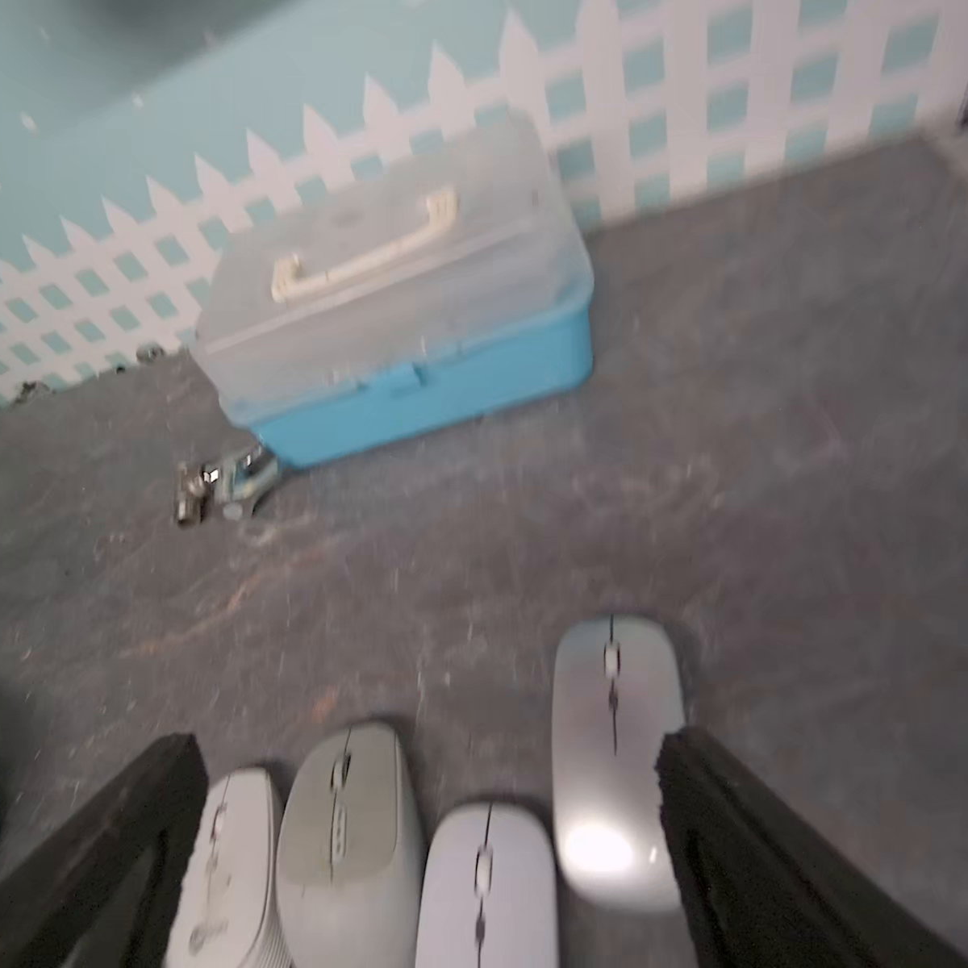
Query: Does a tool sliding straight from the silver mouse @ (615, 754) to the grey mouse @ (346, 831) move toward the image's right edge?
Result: no
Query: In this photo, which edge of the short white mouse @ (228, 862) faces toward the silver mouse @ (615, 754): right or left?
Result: right
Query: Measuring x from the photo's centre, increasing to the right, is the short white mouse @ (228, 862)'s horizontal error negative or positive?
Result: negative
